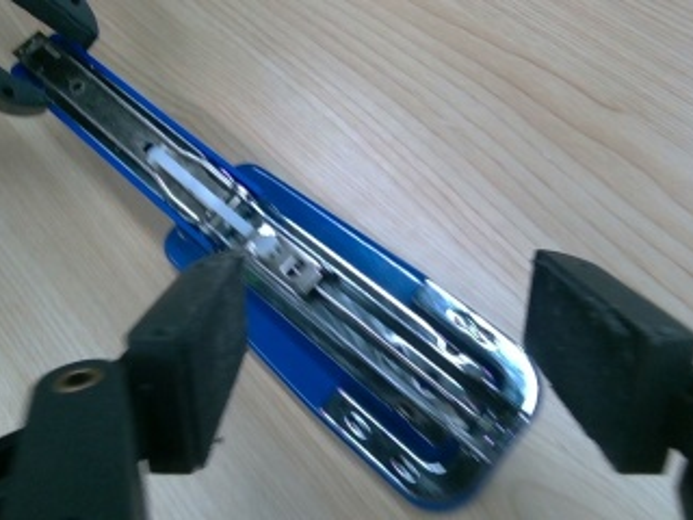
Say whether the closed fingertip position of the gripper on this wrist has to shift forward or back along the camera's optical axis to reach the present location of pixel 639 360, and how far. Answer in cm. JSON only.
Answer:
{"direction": "back", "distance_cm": 4.5}

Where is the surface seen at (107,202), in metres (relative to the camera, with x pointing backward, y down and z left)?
(-0.191, -0.023, 0.097)

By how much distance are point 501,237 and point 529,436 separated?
6.6 cm

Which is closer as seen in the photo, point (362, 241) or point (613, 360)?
point (613, 360)

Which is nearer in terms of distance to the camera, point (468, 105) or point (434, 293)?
point (434, 293)

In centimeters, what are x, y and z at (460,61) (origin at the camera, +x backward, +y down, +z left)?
(-19.4, -8.2, -4.7)

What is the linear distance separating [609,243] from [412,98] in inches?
3.64

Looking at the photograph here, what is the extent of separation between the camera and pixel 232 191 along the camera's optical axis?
0.152 meters

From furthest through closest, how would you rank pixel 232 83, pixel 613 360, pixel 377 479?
pixel 232 83
pixel 377 479
pixel 613 360

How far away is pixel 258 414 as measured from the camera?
0.156m

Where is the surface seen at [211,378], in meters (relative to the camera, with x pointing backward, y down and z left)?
(-0.077, 0.019, 0.022)

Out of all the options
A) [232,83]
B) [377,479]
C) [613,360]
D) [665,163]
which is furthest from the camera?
[232,83]

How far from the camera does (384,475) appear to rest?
138 millimetres

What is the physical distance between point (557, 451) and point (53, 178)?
217 millimetres

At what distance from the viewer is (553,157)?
0.175 metres

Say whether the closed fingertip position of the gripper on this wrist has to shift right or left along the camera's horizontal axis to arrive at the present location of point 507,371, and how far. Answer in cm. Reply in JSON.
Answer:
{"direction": "right", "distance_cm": 3.8}

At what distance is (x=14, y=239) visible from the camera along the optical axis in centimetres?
19.1

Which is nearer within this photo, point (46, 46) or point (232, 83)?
point (46, 46)

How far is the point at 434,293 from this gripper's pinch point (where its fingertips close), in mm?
41

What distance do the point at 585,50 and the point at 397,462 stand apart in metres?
0.174

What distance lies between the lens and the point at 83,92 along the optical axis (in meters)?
0.167

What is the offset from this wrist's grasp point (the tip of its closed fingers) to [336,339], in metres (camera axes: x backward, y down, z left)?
(-0.030, 0.017, 0.013)

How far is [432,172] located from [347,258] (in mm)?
51

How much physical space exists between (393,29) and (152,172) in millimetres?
120

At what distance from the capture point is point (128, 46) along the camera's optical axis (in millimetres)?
219

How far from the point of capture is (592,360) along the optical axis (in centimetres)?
7.9

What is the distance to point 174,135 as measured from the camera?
160 millimetres
